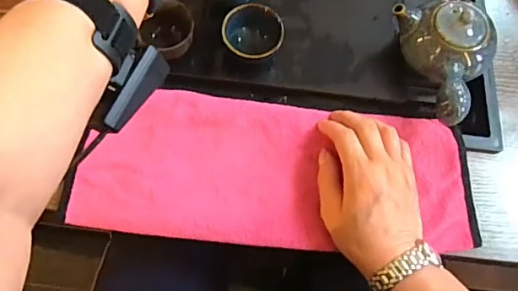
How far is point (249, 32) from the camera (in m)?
0.477
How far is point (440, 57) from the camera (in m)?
0.441
